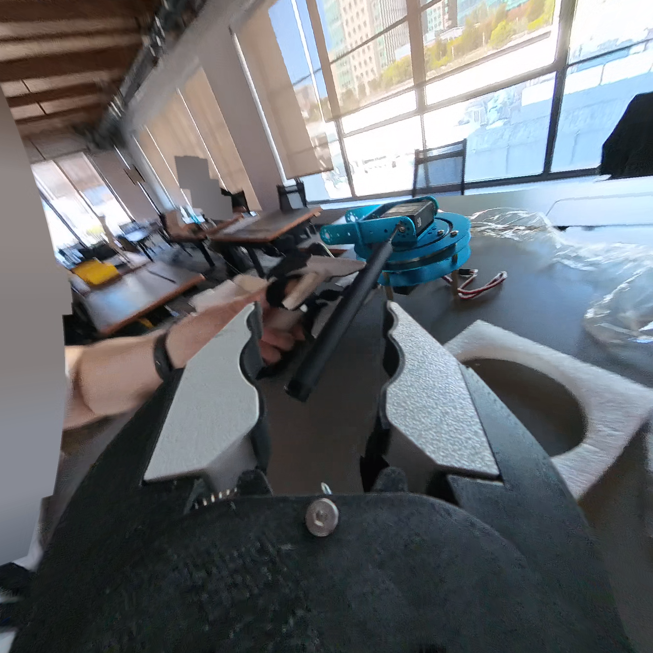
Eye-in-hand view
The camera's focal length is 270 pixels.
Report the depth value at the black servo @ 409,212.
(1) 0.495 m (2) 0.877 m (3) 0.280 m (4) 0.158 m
(3)
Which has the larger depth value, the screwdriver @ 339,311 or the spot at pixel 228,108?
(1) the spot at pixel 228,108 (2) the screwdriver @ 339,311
(1)
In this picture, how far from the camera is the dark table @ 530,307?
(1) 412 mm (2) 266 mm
(2)
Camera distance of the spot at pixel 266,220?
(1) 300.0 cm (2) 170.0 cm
(1)
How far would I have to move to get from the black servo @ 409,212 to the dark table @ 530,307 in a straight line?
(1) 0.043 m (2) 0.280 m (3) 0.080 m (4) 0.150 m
(4)
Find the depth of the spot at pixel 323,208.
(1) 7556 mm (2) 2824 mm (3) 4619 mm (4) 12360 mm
(3)
